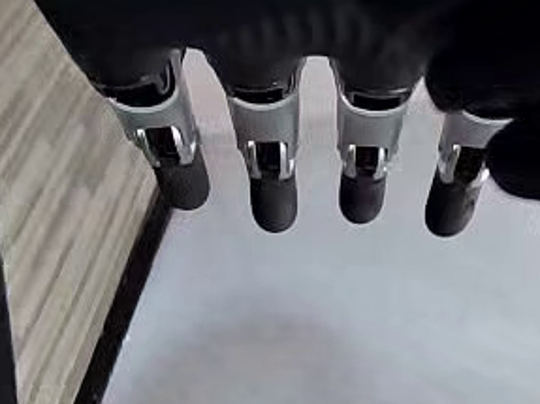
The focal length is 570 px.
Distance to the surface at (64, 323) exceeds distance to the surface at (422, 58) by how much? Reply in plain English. 0.850 m more distance.
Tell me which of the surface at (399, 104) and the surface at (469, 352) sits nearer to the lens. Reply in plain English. The surface at (399, 104).
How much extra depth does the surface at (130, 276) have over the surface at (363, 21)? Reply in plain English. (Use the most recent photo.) My estimate is 1.010 m.
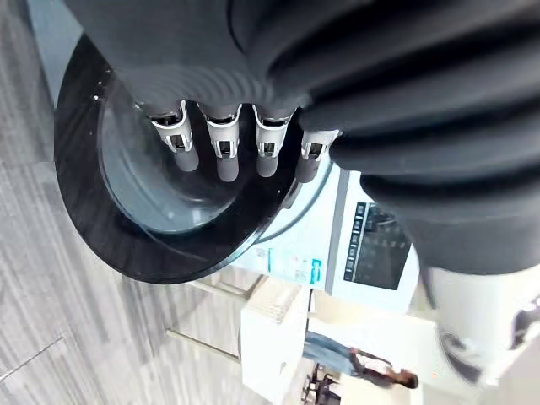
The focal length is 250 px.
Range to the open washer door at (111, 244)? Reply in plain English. 0.224 m from the camera.
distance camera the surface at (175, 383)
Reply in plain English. The surface at (175, 383) sits about 1.141 m away.
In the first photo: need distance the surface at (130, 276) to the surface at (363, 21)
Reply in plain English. Somewhere around 1.056 m.
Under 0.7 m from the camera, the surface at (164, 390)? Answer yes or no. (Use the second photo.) no
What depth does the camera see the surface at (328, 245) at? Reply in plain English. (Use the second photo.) 0.448 m or so.
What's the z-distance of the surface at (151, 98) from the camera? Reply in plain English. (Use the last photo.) It's roughly 0.089 m from the lens.
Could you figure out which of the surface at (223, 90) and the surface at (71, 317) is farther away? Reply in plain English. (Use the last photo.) Probably the surface at (71, 317).
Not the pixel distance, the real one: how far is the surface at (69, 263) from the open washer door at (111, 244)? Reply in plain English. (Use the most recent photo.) ~0.588 m
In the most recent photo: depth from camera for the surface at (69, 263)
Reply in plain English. 0.656 m, roughly.
